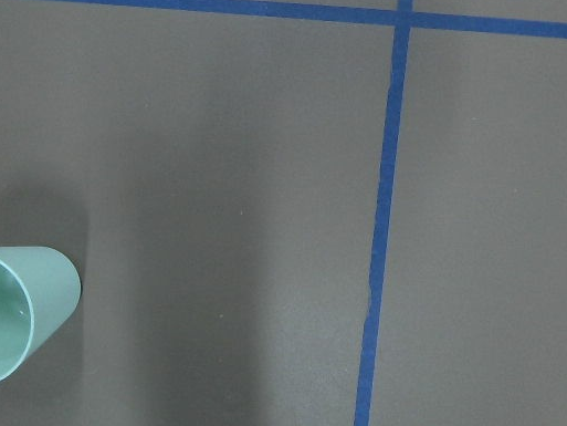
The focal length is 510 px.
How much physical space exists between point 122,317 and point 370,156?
0.678 ft

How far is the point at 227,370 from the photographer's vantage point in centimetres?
36.2

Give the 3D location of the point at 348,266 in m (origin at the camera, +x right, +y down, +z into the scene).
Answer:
(0.045, 0.036, 0.352)

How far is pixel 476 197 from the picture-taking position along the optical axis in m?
0.34

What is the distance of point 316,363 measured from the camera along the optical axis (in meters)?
0.36

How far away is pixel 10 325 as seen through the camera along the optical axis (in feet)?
1.14

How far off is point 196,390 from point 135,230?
0.12 metres

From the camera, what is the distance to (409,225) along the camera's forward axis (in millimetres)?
348

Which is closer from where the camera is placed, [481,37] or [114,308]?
[481,37]

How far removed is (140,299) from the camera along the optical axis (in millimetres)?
360

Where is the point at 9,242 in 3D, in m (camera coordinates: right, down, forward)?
(-0.195, 0.021, 0.361)

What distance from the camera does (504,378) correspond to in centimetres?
35.4

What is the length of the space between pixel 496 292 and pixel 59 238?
1.002 feet

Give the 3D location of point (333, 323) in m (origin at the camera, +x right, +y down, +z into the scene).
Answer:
(0.034, 0.076, 0.356)

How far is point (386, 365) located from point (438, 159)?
145 millimetres

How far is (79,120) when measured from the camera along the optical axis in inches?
13.87

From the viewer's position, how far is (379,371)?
0.36 m

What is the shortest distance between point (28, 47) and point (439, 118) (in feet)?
0.94

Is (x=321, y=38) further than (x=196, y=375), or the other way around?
(x=196, y=375)

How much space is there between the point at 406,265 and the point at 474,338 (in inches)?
2.68
